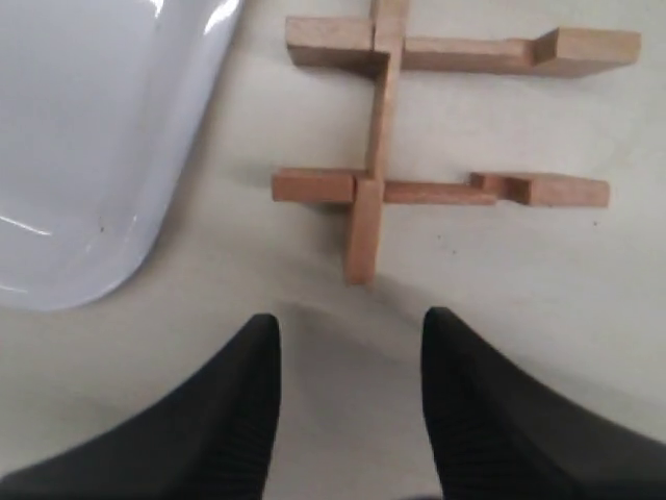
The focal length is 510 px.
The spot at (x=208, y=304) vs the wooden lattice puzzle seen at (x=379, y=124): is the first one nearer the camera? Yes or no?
No.
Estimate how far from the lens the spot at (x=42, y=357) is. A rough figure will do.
14 cm.
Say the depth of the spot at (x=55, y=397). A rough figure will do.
15 cm.
